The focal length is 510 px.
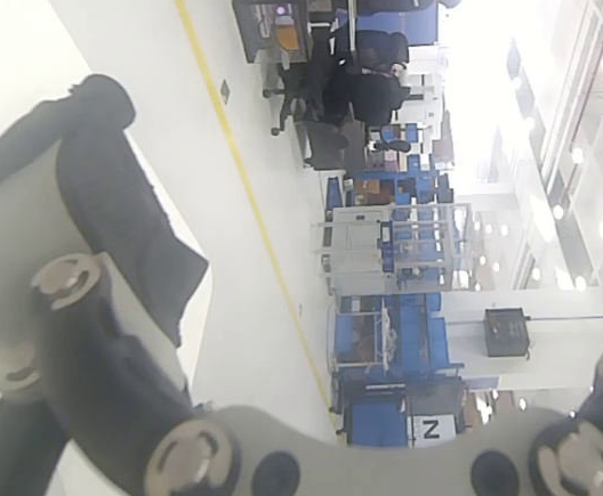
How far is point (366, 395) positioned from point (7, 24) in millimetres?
5788

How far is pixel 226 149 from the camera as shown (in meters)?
2.93

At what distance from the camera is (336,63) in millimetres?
3495

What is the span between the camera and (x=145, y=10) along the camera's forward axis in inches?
76.12

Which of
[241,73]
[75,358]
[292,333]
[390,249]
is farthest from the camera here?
[390,249]

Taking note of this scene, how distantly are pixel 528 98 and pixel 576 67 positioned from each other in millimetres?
862

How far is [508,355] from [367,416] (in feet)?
5.29

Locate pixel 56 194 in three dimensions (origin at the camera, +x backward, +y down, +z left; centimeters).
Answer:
(-10.1, -1.1, 4.2)

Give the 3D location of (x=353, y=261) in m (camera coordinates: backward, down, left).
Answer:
(-5.690, 0.096, -0.605)

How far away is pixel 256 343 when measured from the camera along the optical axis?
3.61m

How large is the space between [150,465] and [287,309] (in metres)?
4.29

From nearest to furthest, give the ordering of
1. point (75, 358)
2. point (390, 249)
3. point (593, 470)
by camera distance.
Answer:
1. point (593, 470)
2. point (75, 358)
3. point (390, 249)

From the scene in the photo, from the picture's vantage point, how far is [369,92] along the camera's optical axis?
3.52 meters

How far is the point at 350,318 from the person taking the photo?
19.759ft

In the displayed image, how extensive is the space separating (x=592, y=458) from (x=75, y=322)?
76 mm

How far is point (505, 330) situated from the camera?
5.45 metres

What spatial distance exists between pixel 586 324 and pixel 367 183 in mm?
2864

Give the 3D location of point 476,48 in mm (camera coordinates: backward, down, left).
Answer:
(-5915, -2564, -2266)

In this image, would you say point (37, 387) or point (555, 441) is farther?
point (37, 387)

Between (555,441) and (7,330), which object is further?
(7,330)

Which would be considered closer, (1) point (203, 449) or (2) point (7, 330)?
(1) point (203, 449)

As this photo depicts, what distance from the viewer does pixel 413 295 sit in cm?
588.0

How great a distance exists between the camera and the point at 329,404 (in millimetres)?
5888
